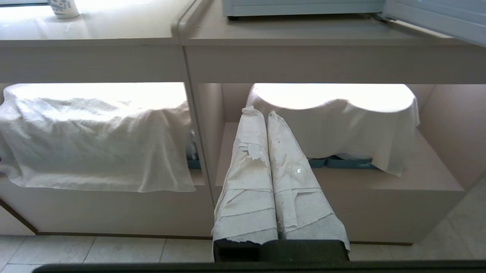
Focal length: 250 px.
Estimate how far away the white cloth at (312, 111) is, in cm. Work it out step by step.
Actual size ≈ 53.6 cm
Edge pixels: (247, 99), (414, 132)
Apparent size = √((414 - 247)² + (132 - 99)²) = 170 px
Depth = focal length · actual size / apparent size = 250 · 53.6 / 170 = 78.8 cm
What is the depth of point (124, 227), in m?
1.055
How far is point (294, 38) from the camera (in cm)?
48.6
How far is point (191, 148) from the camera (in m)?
0.851
